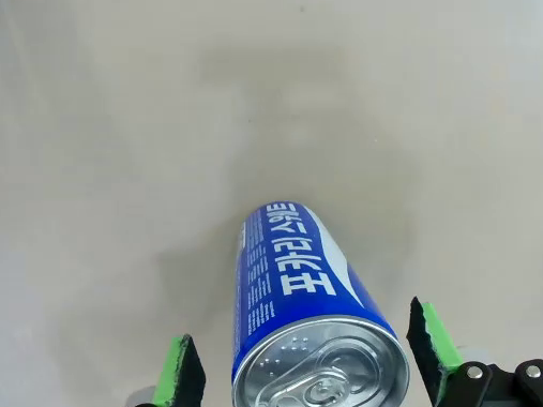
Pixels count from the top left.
Prompt: How far off is the spot at pixel <351, 395> from the spot at pixel <35, 357> in mm?
Response: 250

Prompt: Which is nearer to us in this shot, the spot at pixel <180, 390> or the spot at pixel <35, 357>?
Response: spot at pixel <180, 390>

Prompt: Does the spot at pixel <427, 150> lie beyond 100 millimeters of the camera? Yes or no?
Response: Yes.

Prompt: Of the spot at pixel <133, 239> and the spot at pixel <351, 395>, which one is farther from the camera?
Response: spot at pixel <133, 239>

Prompt: In three-dimensional space, how far apart are the spot at pixel <180, 390> and the spot at pixel <392, 59> in mm?
Response: 202

